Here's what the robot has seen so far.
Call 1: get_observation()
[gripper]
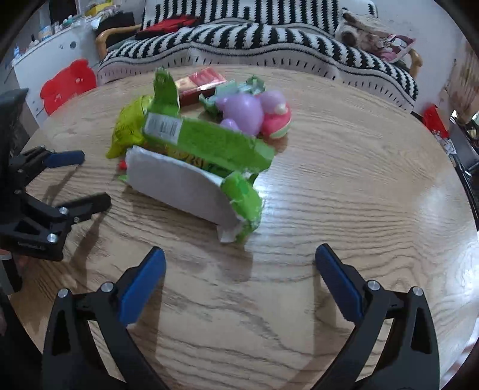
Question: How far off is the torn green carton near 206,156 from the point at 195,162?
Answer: ~9 mm

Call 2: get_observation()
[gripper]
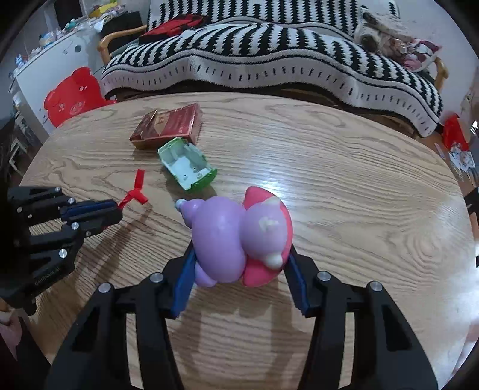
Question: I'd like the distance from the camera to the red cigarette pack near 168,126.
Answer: ~200 mm

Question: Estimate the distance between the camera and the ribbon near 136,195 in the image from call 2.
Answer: ~153 mm

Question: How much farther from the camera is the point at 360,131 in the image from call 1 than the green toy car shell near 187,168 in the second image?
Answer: 26 mm

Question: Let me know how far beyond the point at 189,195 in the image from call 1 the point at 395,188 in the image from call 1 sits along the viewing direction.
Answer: ~34 mm

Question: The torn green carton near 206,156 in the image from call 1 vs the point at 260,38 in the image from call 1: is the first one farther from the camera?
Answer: nope

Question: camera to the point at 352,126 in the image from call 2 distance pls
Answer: ~217 mm

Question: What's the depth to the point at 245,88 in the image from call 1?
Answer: ~189 mm

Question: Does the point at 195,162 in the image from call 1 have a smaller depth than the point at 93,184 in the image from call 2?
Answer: yep

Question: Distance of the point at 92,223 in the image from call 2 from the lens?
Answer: ~114 mm

